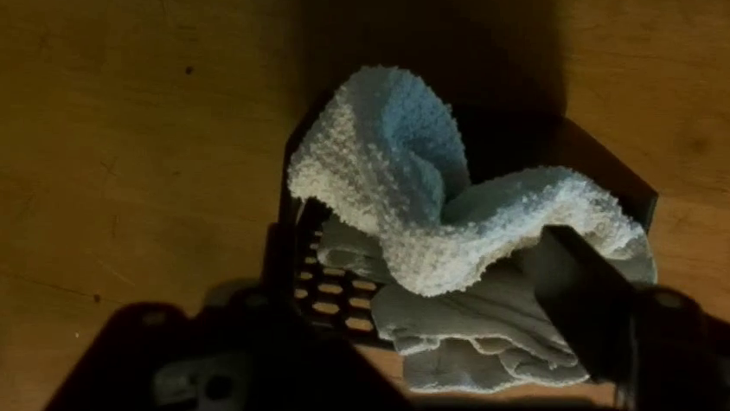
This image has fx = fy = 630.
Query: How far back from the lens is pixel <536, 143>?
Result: About 311 millimeters
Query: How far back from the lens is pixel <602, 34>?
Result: About 343 millimeters
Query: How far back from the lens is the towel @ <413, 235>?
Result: About 186 millimeters
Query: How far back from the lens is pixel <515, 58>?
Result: About 350 millimeters
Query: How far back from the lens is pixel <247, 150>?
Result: About 377 millimeters
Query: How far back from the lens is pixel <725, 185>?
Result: About 368 millimeters
